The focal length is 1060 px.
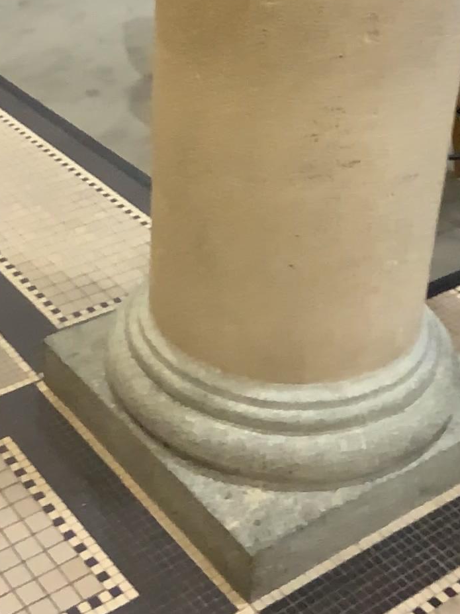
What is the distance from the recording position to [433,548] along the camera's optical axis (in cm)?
201

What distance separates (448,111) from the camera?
1.74 m

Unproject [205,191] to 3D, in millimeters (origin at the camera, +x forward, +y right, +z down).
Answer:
(1785, -41, -195)

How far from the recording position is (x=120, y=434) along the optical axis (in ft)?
6.87

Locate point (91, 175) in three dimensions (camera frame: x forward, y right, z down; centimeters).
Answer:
(314, -41, -39)

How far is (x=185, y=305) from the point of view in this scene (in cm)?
194

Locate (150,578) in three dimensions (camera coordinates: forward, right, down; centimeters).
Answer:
(190, -14, 47)

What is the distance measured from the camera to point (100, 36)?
13.6 feet

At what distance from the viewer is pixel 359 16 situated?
1556 millimetres

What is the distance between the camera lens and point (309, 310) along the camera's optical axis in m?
1.84

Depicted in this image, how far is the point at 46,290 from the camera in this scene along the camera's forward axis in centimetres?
262

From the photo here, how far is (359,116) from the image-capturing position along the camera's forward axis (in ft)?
5.42

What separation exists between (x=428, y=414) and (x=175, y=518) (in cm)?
51
